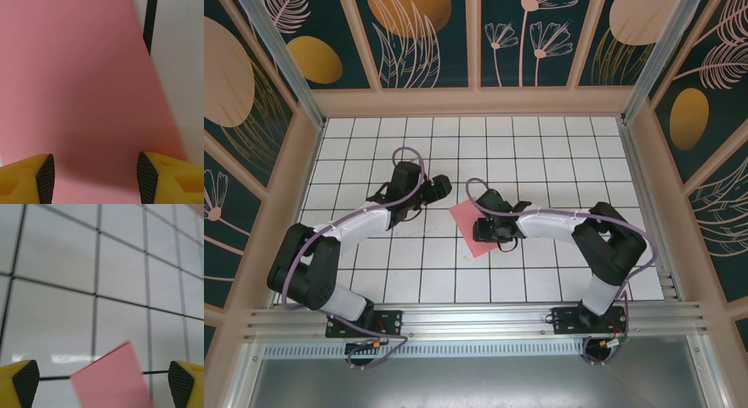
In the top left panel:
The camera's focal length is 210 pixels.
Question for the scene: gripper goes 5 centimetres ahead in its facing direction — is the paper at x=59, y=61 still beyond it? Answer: No.
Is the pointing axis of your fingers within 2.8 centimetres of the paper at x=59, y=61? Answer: No.
